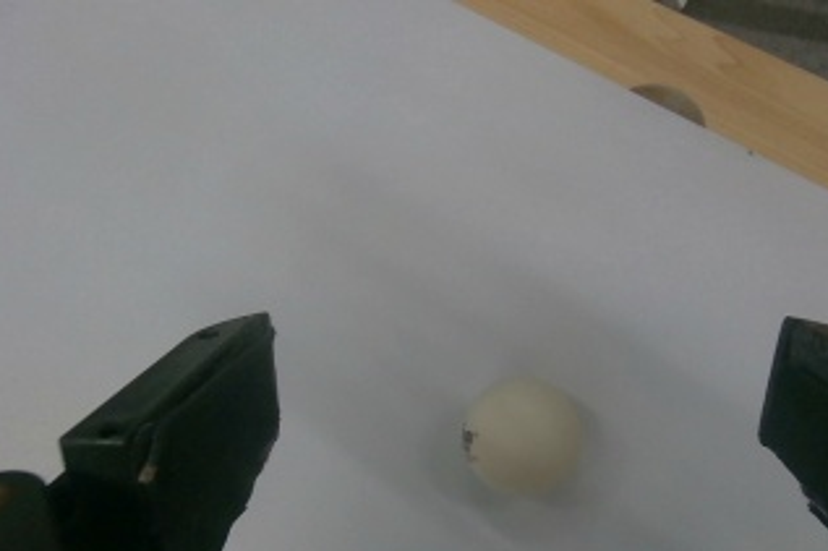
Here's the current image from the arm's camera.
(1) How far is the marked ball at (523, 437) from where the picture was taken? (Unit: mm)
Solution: 179 mm
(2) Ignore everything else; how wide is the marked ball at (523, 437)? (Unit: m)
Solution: 0.041 m
